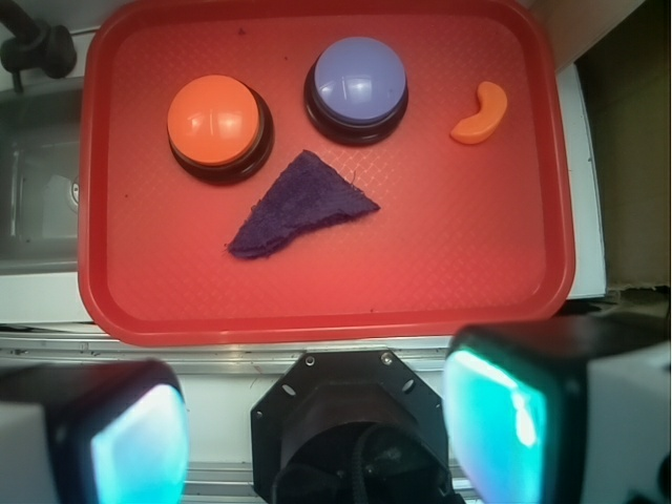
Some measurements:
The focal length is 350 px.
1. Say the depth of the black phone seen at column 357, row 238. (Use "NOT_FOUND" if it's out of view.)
NOT_FOUND
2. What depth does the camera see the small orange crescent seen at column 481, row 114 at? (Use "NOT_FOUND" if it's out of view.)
About 28.5 centimeters from the camera.
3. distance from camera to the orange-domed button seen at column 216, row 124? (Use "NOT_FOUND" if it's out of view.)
25.2 centimeters or so.
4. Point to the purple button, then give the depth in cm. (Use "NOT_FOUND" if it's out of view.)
column 357, row 84, 26.0 centimeters
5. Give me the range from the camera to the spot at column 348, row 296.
Around 28.4 centimeters.
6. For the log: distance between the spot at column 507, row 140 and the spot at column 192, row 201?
Approximately 27.7 centimeters.
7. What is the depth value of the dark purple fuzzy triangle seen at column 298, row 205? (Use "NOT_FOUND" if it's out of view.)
It's 26.7 centimeters away.
